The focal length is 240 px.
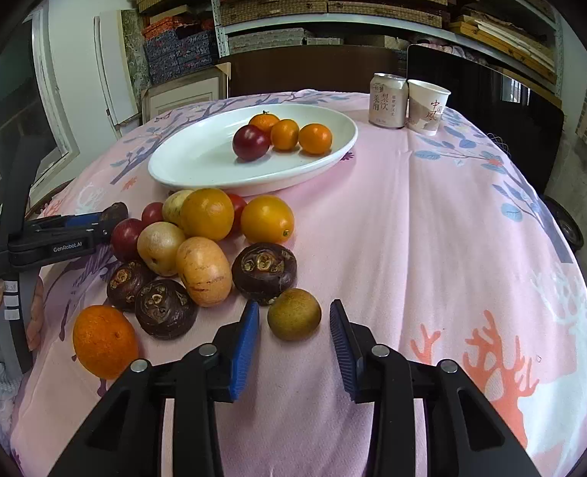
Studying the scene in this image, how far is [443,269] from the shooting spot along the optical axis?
0.144 meters

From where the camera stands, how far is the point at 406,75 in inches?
31.75

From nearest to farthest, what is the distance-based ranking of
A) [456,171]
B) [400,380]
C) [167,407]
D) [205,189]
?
[400,380]
[167,407]
[205,189]
[456,171]

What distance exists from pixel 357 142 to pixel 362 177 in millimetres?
96

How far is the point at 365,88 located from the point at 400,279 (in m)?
1.094

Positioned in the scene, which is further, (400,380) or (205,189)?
(205,189)

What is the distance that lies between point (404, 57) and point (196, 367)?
4.049 feet

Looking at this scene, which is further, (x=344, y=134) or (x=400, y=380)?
(x=344, y=134)

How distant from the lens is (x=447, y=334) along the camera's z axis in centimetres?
11.1

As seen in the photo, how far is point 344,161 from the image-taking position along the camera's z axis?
0.261 metres

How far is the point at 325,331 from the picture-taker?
0.418ft

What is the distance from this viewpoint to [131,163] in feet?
1.128

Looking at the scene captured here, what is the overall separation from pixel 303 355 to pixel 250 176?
183mm

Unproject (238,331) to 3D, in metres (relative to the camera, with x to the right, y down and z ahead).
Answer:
(-0.023, 0.039, 0.093)

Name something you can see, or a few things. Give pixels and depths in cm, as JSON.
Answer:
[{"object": "drink can", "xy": [387, 101], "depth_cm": 30.6}, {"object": "white oval plate", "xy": [194, 158], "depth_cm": 28.9}, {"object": "dark red plum", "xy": [250, 143], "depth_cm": 23.7}, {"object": "paper cup", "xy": [428, 106], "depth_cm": 28.0}, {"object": "loose orange", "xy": [104, 342], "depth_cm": 9.0}, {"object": "small olive-brown round fruit", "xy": [294, 314], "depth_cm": 11.7}]

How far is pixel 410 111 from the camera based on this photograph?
0.315 meters

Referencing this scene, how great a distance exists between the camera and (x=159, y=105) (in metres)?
1.103

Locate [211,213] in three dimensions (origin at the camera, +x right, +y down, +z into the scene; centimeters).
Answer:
(-5.3, -1.6, 14.5)
